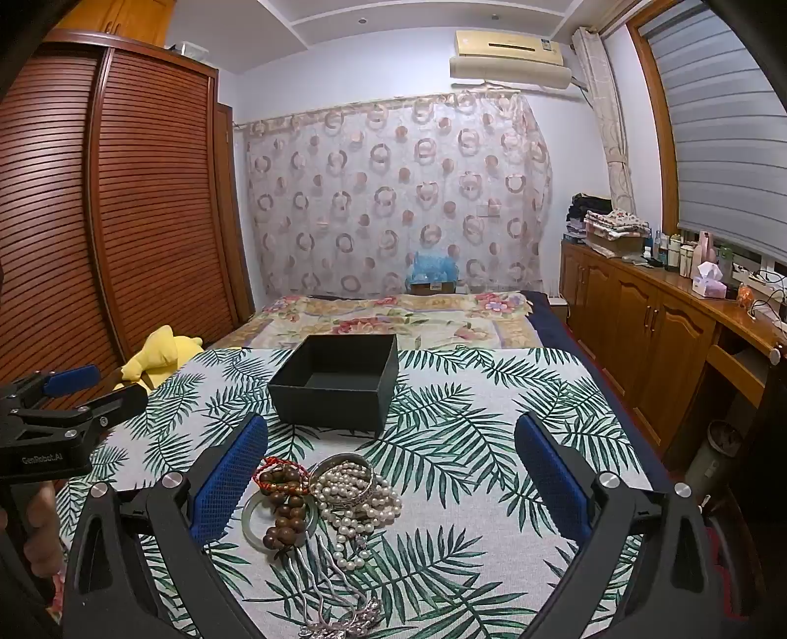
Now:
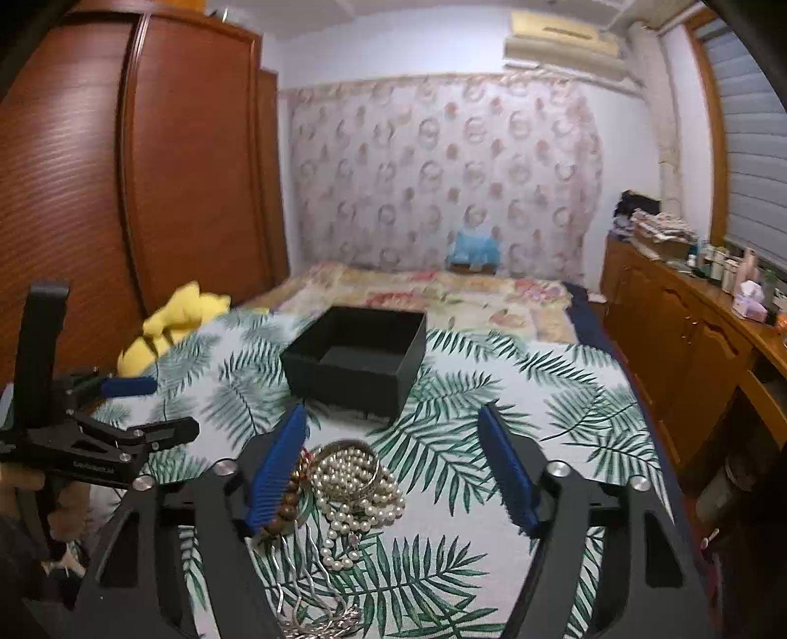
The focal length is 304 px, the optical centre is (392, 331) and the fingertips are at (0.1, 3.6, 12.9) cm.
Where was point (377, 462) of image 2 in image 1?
[371, 470]
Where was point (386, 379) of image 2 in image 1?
[368, 397]
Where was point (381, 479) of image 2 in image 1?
[376, 485]
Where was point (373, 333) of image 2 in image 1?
[349, 357]
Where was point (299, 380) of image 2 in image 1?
[286, 407]
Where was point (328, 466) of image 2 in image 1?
[327, 480]
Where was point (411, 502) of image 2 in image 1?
[406, 501]
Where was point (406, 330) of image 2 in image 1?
[379, 352]
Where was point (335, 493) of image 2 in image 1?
[338, 502]
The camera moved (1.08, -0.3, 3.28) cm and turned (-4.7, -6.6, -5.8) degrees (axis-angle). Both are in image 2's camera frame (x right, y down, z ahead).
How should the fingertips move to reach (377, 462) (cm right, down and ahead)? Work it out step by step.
Match in image 1: (371, 470)
Lens distortion: too large to triangulate
Depth ≈ 22.6 cm
Right of the camera ≈ -1.1 cm
Down from the camera ≈ 10.4 cm
From the fingertips = (right, down, depth) - fingertips = (-1.1, 10.4, 22.6) - (0.1, 3.6, 12.9) = (-1.2, 6.8, 9.7) cm
Would the fingertips close on that exact spot? no
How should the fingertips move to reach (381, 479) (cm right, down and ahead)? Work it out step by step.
Match in image 1: (376, 485)
Lens distortion: too large to triangulate
Depth ≈ 21.9 cm
Right of the camera ≈ -0.8 cm
Down from the camera ≈ 11.7 cm
From the fingertips = (right, down, depth) - fingertips = (-0.8, 11.7, 21.9) - (0.1, 3.6, 12.9) = (-0.9, 8.1, 9.0) cm
Would the fingertips close on that exact spot? no
